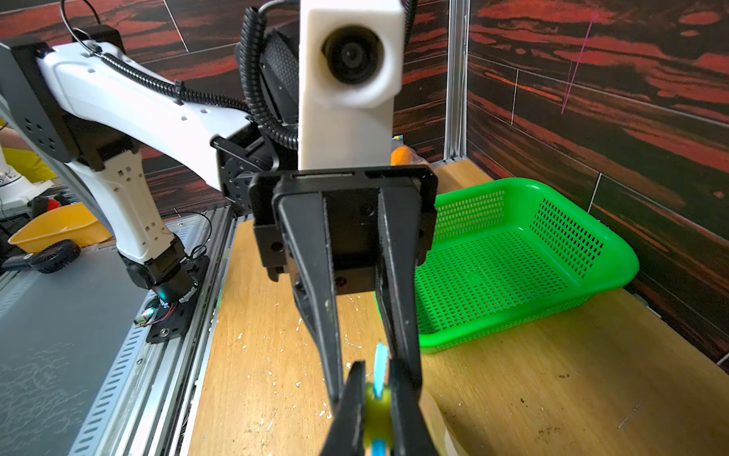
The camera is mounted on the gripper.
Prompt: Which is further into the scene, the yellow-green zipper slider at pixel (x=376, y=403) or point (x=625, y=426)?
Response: Between the yellow-green zipper slider at pixel (x=376, y=403) and point (x=625, y=426), the object deeper in the scene is point (x=625, y=426).

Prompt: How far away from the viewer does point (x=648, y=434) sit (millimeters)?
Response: Looking through the camera, point (x=648, y=434) is about 307 mm away.

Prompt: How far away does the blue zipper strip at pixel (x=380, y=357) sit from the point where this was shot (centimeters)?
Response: The camera sees the blue zipper strip at pixel (x=380, y=357) at a depth of 9 cm.

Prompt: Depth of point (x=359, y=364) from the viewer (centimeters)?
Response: The camera is separated from point (x=359, y=364) by 9 cm.

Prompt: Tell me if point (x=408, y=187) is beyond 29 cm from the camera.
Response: No.

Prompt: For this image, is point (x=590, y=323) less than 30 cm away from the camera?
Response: No.

